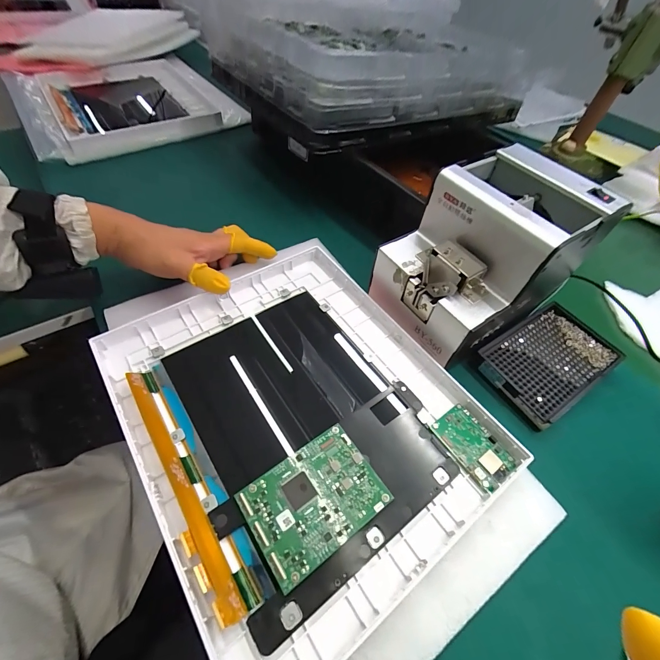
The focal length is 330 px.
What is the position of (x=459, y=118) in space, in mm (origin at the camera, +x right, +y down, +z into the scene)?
(200, -326, 503)

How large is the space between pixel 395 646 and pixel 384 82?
20.63 inches

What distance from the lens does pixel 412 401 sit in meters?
0.295

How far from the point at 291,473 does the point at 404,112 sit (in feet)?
1.510

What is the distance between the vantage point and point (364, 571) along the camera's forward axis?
221 mm

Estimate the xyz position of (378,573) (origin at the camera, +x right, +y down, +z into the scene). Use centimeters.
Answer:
(3.3, 16.6, 22.2)

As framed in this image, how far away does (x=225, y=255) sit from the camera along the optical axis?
15.22 inches

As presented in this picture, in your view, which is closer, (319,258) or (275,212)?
(319,258)

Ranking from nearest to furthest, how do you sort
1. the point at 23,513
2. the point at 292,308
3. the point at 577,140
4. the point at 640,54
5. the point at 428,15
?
the point at 23,513 < the point at 640,54 < the point at 577,140 < the point at 428,15 < the point at 292,308

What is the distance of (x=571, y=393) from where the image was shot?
0.323 metres

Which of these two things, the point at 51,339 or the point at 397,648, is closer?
the point at 397,648

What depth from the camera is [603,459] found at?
0.311 metres

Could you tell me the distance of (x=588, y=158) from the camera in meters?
0.588

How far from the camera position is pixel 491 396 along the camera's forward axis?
0.334m

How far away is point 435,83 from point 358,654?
58.7 cm

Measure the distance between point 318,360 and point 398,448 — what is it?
2.940ft

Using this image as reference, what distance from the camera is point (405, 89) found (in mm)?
401

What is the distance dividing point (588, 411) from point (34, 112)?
928 millimetres

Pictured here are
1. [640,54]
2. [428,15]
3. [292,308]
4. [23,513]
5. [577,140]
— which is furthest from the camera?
[292,308]

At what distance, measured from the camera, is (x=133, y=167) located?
581 millimetres

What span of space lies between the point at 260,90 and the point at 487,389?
0.474m

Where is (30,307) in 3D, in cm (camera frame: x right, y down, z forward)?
(-30.3, -2.3, 33.0)
